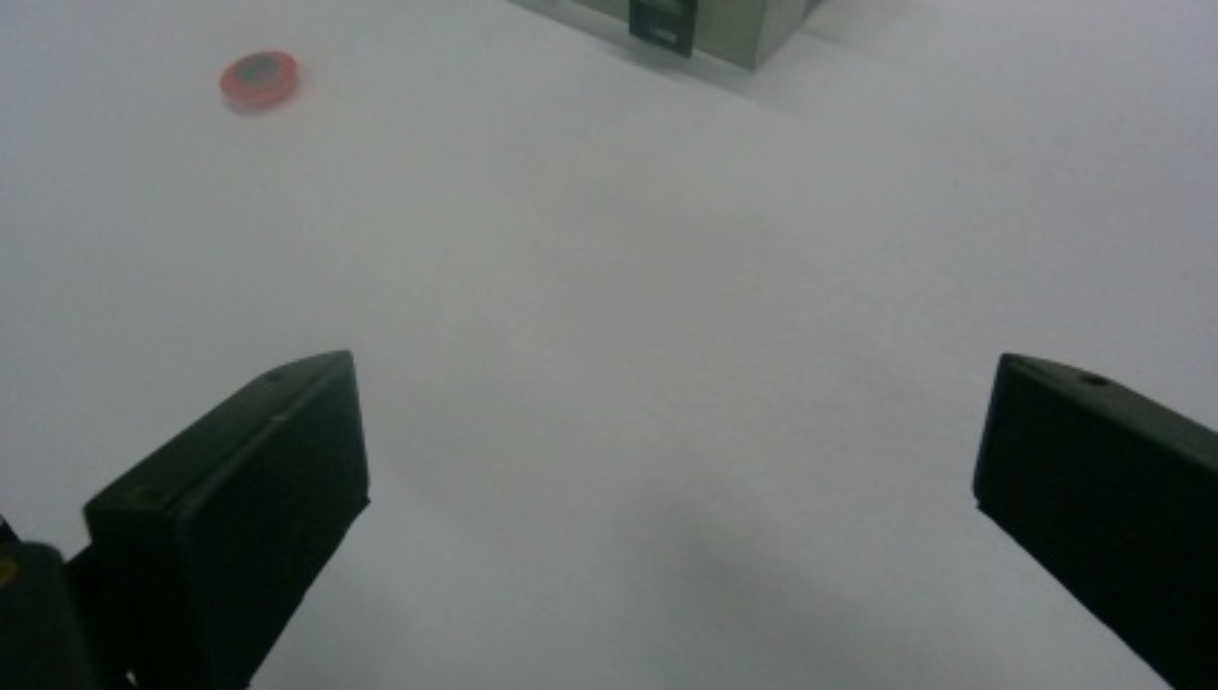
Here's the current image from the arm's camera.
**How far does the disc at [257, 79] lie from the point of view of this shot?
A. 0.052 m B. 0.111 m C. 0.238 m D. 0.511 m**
C

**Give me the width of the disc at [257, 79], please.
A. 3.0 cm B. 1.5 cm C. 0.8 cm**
A

